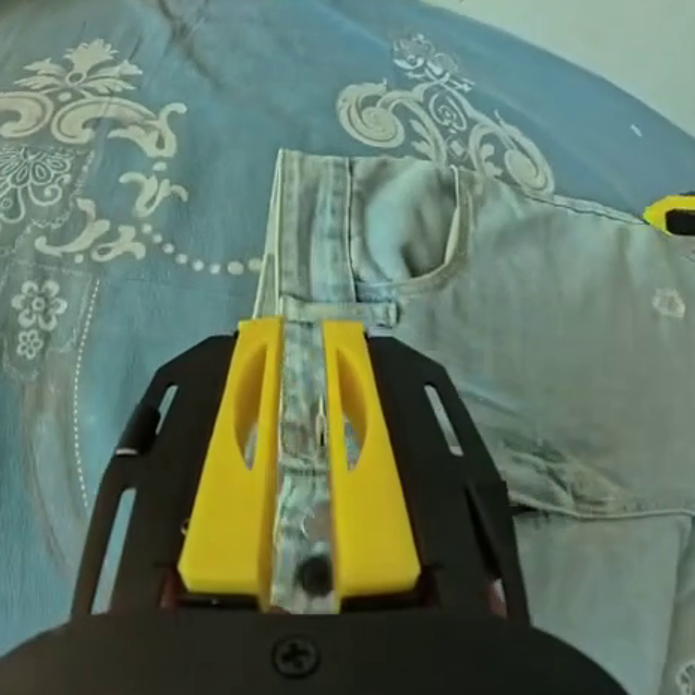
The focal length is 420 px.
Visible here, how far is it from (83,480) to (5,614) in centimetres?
15.4

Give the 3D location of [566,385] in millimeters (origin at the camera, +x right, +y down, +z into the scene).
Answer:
(270, 47, 485)

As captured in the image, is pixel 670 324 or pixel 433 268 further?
pixel 670 324

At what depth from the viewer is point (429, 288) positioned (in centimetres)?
45.3

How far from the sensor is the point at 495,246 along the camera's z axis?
1.710 feet

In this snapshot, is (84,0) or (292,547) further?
(84,0)

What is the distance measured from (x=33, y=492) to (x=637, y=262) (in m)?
0.895

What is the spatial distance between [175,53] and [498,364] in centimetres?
67.9

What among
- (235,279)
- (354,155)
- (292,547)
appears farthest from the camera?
(354,155)

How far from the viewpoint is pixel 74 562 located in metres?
0.291

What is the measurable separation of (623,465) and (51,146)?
855mm

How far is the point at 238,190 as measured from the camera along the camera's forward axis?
1.589 ft

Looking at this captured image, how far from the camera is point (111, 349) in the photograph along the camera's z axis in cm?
37.4

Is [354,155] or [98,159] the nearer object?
[98,159]

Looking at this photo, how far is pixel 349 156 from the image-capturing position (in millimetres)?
559

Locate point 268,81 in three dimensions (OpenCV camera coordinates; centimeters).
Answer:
(-11.4, -41.8, 57.8)

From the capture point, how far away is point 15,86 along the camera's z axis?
452 mm

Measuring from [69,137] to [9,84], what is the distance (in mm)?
205

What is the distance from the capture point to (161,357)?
386 mm

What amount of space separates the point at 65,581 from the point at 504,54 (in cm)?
122.6

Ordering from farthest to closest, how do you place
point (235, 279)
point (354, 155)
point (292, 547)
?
point (354, 155)
point (235, 279)
point (292, 547)

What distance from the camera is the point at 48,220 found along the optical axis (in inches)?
15.77

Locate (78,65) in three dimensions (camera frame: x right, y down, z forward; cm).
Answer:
(-42.3, -46.3, 50.0)
